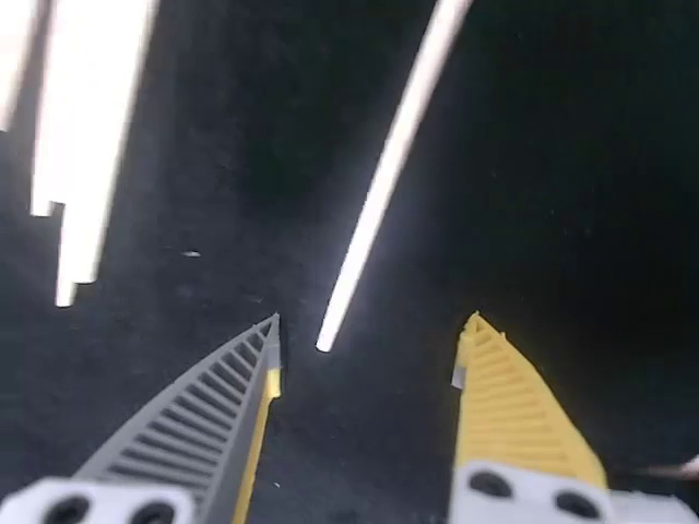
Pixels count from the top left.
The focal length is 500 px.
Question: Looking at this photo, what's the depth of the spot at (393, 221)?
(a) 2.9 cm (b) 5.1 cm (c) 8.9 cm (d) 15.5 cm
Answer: d

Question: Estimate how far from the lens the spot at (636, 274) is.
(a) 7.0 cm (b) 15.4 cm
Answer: b

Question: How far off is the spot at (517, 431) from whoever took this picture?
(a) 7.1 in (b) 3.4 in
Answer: b

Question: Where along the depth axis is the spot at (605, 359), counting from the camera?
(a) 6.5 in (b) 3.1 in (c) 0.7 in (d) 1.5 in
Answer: a

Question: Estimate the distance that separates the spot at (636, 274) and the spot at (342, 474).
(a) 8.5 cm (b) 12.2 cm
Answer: b

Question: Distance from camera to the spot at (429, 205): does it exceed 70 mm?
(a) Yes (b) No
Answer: a

